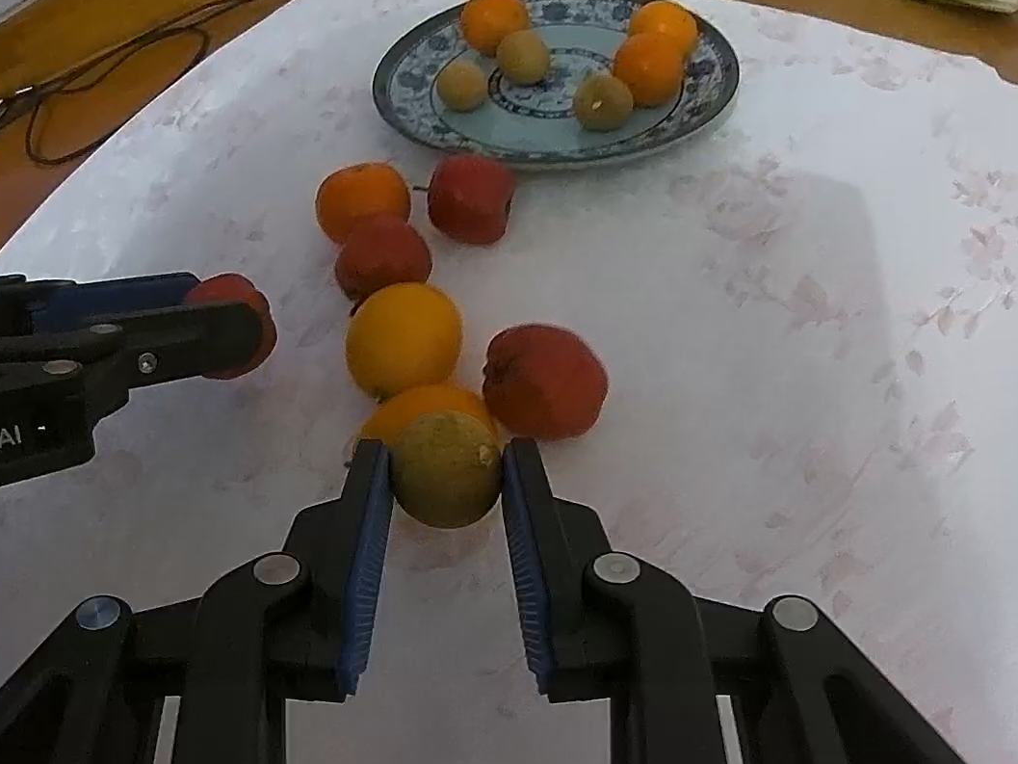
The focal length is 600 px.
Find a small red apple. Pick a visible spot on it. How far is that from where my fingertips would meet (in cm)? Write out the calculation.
Where the fingertips would meet: at (455, 469), depth ~ 12.9 cm
Small red apple: at (473, 189), depth ~ 20.3 cm
Forward = object depth - fingertip depth = 20.3 - 12.9 = 7.4 cm
Right of the fingertips ~ 0.7 cm
Down from the fingertips ~ -7.7 cm
Straight-line distance = sqrt(forward**2 + right**2 + down**2) = sqrt(7.4**2 + 0.7**2 + (-7.7)**2) = 10.7 cm
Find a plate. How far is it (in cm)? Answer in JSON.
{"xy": [526, 128], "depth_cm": 25.3}
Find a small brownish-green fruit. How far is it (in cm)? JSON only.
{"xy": [601, 102], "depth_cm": 22.9}
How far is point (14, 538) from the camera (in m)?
0.173
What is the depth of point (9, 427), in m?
0.082
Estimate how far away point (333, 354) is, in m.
0.201
